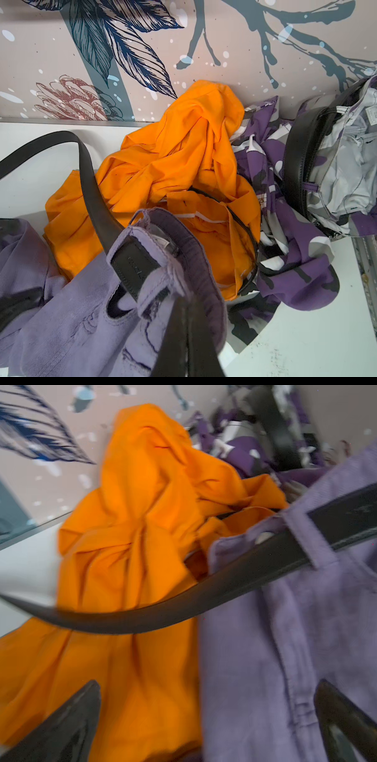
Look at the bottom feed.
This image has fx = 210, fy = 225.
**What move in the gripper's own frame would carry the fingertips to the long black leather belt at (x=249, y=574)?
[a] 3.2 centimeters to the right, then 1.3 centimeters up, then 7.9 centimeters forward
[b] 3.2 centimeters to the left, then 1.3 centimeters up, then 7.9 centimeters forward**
a

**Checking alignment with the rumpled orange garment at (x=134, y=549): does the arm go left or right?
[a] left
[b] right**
a

